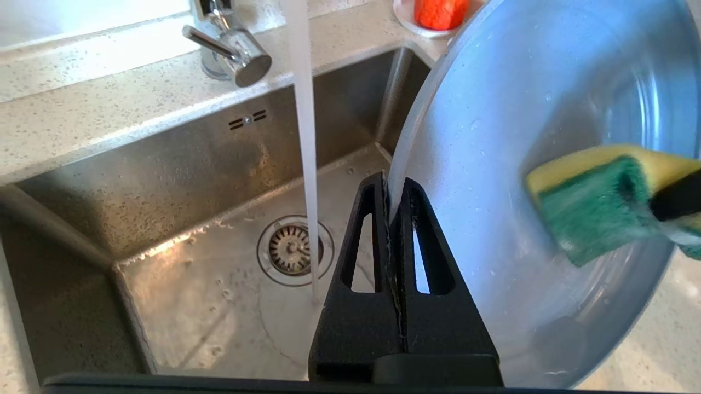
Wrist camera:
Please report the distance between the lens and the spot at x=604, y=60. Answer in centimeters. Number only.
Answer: 17.3
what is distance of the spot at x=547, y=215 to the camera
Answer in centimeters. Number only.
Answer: 18.9
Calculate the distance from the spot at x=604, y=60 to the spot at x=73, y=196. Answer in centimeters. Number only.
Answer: 47.0
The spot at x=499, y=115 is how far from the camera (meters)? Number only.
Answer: 0.161
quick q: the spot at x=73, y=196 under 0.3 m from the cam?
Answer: no
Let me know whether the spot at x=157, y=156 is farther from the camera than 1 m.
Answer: no
